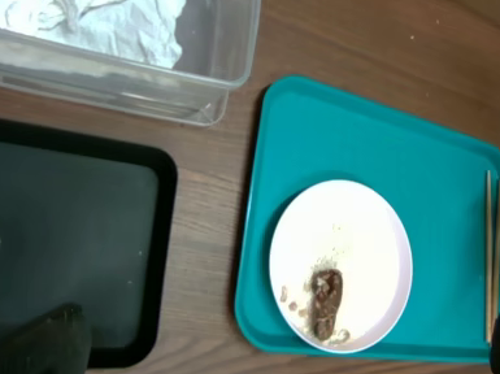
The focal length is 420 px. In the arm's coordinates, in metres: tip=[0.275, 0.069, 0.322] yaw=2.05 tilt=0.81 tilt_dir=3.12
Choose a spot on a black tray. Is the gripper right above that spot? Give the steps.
Black tray: pixel (24, 208)
Where the gripper would land: (128, 286)
Gap right in the image ~ -0.090 m
Gap up in the image ~ 0.065 m
Image right, in the arm's axes = (cos(yaw), sin(yaw)) = (cos(2.05), sin(2.05)) = (-0.461, 0.887)
Image up, in the arm's axes = (-sin(yaw), cos(yaw)) = (-0.887, -0.461)
Move = gap right * image right + gap up * image up = -0.090 * (-0.461, 0.887) + 0.065 * (-0.887, -0.461) = (-0.016, -0.110) m
New position = tip + move = (0.275, 0.069) + (-0.016, -0.110) = (0.259, -0.041) m
Length of the move = sqrt((-0.016)**2 + (-0.110)**2) = 0.111 m
Lined up (within 0.02 m)? 0.111 >= 0.02, so no
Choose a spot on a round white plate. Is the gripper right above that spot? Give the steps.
Round white plate: pixel (340, 231)
Where the gripper would land: (128, 286)
Gap right in the image ~ 0.222 m
Gap up in the image ~ 0.061 m
Image right, in the arm's axes = (cos(yaw), sin(yaw)) = (cos(2.05), sin(2.05)) = (-0.461, 0.887)
Image up, in the arm's axes = (-sin(yaw), cos(yaw)) = (-0.887, -0.461)
Move = gap right * image right + gap up * image up = 0.222 * (-0.461, 0.887) + 0.061 * (-0.887, -0.461) = (-0.156, 0.169) m
New position = tip + move = (0.275, 0.069) + (-0.156, 0.169) = (0.119, 0.238) m
Length of the move = sqrt((-0.156)**2 + 0.169**2) = 0.230 m
Lined up (within 0.02 m)? 0.230 >= 0.02, so no
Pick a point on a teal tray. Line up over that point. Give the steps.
Teal tray: pixel (333, 135)
Where the gripper would land: (128, 286)
Gap right in the image ~ 0.217 m
Gap up in the image ~ 0.178 m
Image right, in the arm's axes = (cos(yaw), sin(yaw)) = (cos(2.05), sin(2.05)) = (-0.461, 0.887)
Image up, in the arm's axes = (-sin(yaw), cos(yaw)) = (-0.887, -0.461)
Move = gap right * image right + gap up * image up = 0.217 * (-0.461, 0.887) + 0.178 * (-0.887, -0.461) = (-0.258, 0.110) m
New position = tip + move = (0.275, 0.069) + (-0.258, 0.110) = (0.017, 0.179) m
Length of the move = sqrt((-0.258)**2 + 0.110**2) = 0.280 m
Already lined up (within 0.02 m)? 0.280 >= 0.02, so no
